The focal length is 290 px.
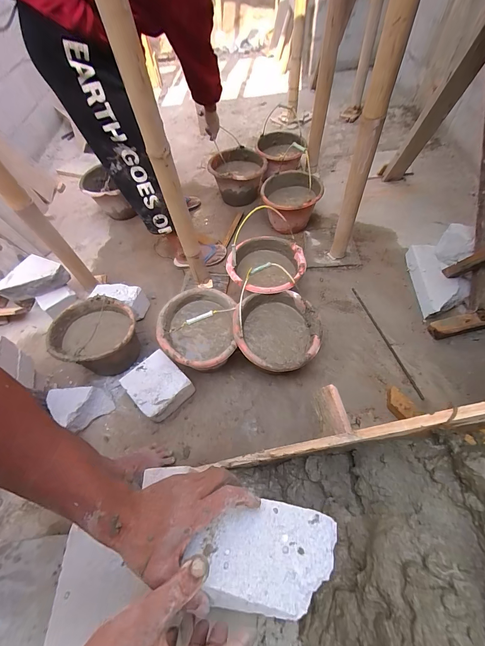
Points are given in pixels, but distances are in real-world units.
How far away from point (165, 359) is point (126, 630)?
0.825 m

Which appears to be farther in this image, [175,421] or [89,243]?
[89,243]

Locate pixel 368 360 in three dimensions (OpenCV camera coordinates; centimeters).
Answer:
(47.5, 14.2, 108.1)

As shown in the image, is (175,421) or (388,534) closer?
(388,534)

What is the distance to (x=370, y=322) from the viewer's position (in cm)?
117.4

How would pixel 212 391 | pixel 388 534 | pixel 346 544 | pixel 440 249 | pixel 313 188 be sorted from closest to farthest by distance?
pixel 388 534
pixel 346 544
pixel 212 391
pixel 440 249
pixel 313 188

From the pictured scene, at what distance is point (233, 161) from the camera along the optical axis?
65.74 inches

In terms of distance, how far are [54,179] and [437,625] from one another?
280.1 centimetres

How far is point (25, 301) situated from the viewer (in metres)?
1.337

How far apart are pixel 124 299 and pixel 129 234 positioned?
0.637 metres

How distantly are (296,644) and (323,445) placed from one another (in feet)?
0.817

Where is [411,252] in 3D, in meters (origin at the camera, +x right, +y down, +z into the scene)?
(0.775, -0.325, 1.308)

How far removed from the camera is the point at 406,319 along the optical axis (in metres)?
1.160

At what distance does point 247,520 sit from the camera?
1.164 ft

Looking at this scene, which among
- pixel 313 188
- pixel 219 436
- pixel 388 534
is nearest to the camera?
pixel 388 534

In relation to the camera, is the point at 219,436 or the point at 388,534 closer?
the point at 388,534

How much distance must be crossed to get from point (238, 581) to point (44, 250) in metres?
1.734

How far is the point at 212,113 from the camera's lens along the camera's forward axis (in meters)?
1.356

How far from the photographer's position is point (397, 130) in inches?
86.56

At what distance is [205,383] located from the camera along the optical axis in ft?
3.525

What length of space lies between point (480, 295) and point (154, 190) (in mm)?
1321

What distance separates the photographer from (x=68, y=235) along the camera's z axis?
1628mm

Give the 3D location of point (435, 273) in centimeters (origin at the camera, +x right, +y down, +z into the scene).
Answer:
(81.6, -21.0, 120.5)
